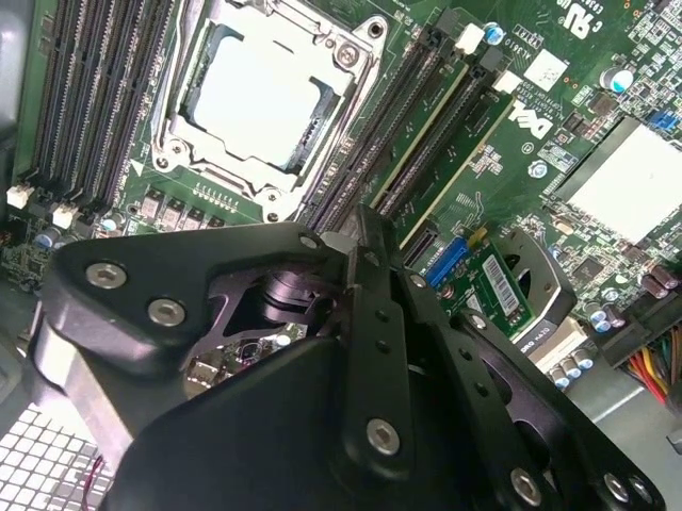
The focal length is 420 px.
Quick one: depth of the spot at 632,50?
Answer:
roughly 6.4 inches
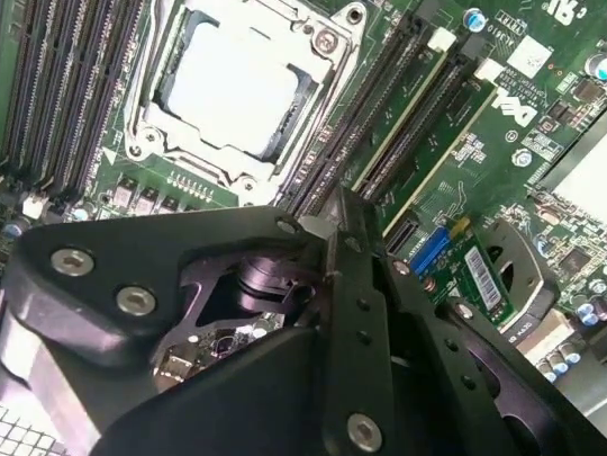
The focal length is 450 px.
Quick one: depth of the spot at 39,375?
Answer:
roughly 2.8 inches
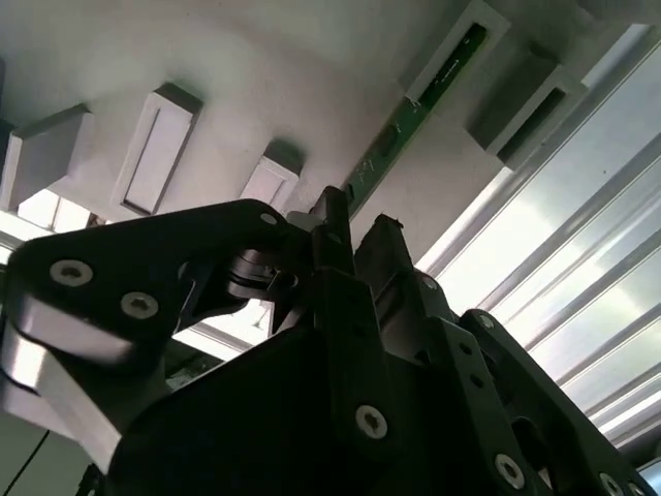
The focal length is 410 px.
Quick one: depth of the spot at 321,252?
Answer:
roughly 4.4 inches
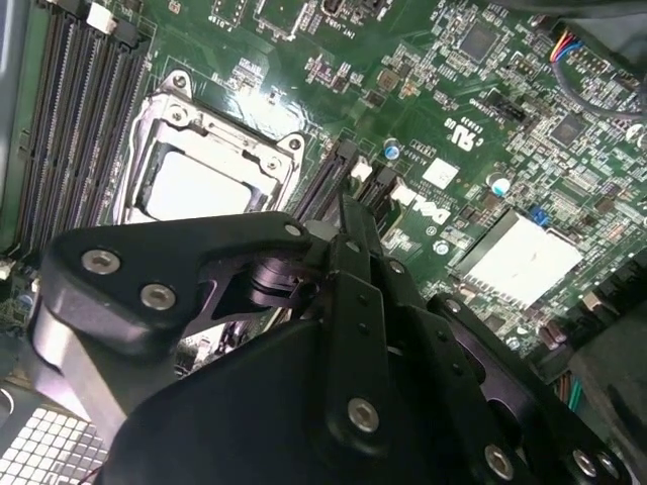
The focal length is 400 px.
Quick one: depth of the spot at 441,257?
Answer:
roughly 8.5 inches
